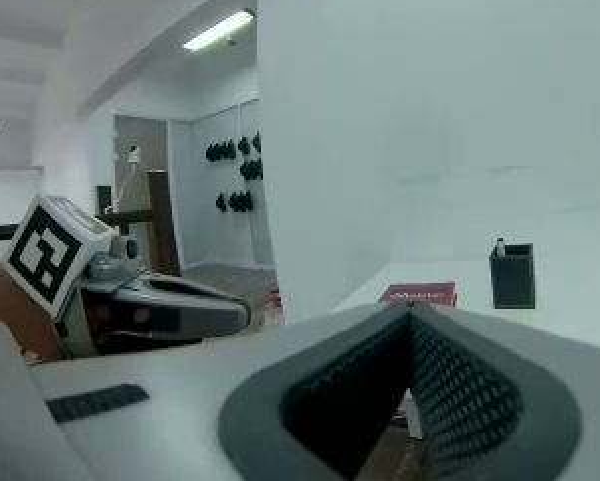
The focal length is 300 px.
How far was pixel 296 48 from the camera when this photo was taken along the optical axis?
3.633 feet

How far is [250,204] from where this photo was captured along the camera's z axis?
167.12 inches

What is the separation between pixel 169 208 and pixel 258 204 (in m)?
2.018

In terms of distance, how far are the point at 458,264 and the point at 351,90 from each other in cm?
71.5

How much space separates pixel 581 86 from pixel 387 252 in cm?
84.2

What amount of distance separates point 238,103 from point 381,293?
3822 millimetres

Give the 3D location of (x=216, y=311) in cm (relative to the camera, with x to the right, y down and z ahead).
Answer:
(-6.6, 5.6, 25.3)

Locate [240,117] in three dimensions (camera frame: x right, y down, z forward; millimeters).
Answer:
(-870, -1604, 3991)

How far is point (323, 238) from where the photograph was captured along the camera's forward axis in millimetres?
1206

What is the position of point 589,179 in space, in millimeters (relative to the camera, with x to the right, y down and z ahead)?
(790, -131, 568)

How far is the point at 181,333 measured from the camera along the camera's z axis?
0.806 ft

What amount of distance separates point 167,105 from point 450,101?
4663 millimetres

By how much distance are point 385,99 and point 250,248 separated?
370.9 cm

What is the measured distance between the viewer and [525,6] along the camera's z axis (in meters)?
0.538

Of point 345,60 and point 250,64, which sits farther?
point 250,64

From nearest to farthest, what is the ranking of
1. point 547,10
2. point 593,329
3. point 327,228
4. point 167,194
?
point 593,329 → point 547,10 → point 327,228 → point 167,194

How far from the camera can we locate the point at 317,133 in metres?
1.121

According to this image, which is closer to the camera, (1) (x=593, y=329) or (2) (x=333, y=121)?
(1) (x=593, y=329)

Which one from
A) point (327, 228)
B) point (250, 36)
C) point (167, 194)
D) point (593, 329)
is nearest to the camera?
point (593, 329)

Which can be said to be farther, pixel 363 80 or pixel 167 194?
pixel 167 194

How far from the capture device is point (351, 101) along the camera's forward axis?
3.272ft

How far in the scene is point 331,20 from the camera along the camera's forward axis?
975mm

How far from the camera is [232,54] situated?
150.23 inches
